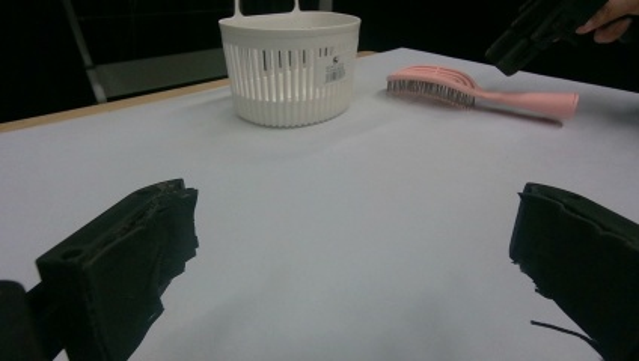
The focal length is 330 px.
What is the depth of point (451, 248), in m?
0.21
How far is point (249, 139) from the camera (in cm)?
34.0
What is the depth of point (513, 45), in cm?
38.8
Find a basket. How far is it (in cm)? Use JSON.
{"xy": [291, 68], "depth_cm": 32.3}
